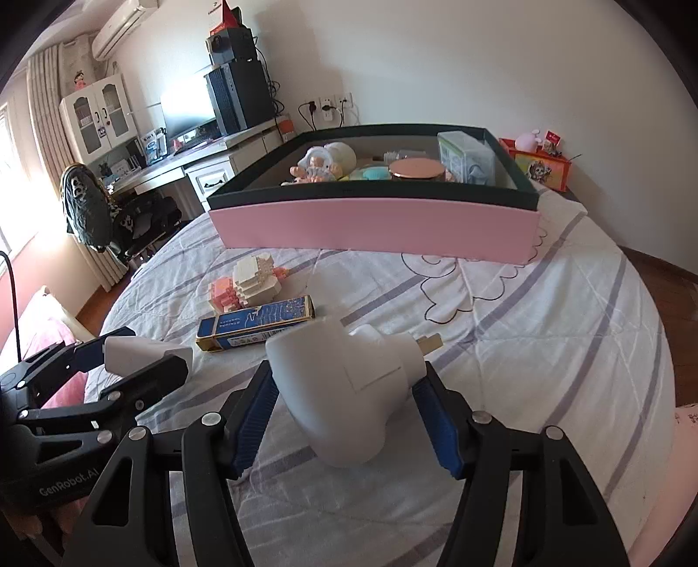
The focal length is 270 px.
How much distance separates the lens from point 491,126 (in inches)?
37.64

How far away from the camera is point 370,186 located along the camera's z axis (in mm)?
174

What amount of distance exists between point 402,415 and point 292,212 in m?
0.167

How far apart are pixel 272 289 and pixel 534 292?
17.8 centimetres

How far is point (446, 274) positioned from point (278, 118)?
1419 millimetres

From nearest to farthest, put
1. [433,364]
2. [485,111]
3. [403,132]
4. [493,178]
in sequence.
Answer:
[433,364] → [493,178] → [403,132] → [485,111]

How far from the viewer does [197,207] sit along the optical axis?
6.477ft

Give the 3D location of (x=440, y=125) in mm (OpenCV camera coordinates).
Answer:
(135, -241, 300)

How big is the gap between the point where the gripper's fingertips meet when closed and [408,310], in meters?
0.058

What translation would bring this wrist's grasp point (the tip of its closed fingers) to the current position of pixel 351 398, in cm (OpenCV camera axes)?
(0.1, -0.5, -4.7)

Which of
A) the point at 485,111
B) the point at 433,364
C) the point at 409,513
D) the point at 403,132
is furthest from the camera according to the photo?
the point at 485,111

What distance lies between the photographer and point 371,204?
0.181 meters

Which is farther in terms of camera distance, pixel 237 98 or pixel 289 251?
pixel 237 98

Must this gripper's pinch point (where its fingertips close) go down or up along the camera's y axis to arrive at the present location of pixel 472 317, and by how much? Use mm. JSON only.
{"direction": "up", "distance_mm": 25}

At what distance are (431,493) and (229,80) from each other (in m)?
1.404

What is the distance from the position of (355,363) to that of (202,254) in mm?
238

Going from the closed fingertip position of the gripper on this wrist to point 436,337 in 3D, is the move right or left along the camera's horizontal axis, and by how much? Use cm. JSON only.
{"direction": "right", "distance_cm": 4.7}

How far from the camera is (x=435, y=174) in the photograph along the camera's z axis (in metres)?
0.173

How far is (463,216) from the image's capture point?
164 mm

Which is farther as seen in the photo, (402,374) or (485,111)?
(485,111)

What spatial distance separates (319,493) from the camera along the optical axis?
0.095 metres

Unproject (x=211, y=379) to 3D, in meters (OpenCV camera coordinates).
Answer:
(-0.081, 0.049, 0.146)

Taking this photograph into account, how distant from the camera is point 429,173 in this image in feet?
0.572

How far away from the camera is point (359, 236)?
0.671ft

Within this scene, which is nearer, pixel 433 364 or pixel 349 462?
pixel 349 462

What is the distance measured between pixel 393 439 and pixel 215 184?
1243mm

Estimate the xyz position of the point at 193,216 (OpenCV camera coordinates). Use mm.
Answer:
(-1347, -742, 2060)
